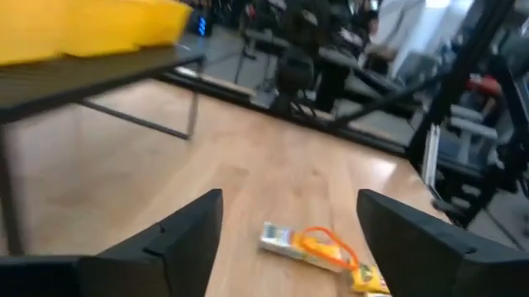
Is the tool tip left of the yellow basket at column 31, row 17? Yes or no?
no
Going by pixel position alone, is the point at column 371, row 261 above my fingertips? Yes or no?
No.
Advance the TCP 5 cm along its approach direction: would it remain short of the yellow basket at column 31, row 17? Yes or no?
yes
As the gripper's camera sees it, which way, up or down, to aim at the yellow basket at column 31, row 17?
Up, in the image.
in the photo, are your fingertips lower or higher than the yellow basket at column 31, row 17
In the photo, the fingertips appear lower than the yellow basket at column 31, row 17.
